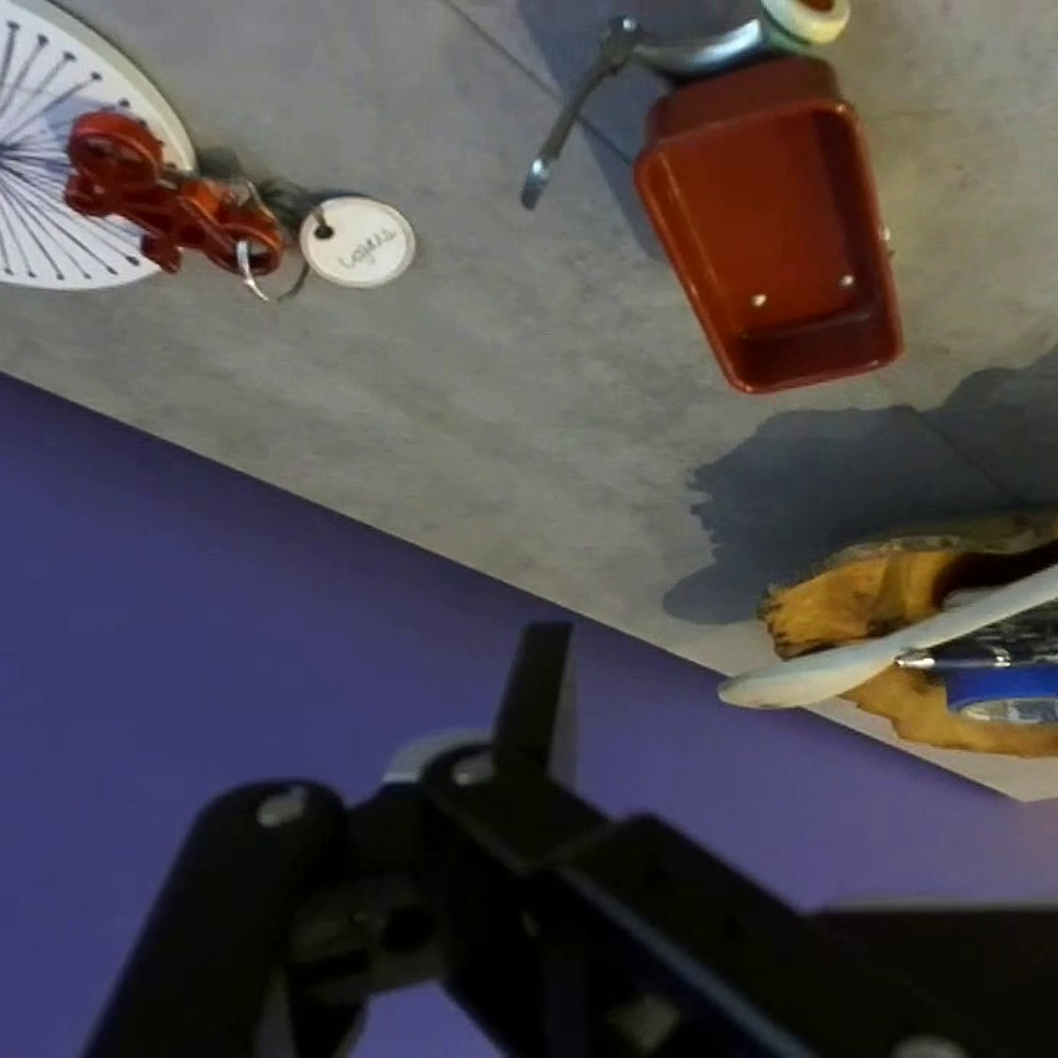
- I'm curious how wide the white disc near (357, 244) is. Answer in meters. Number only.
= 0.031
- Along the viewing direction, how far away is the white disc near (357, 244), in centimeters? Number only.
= 30.9
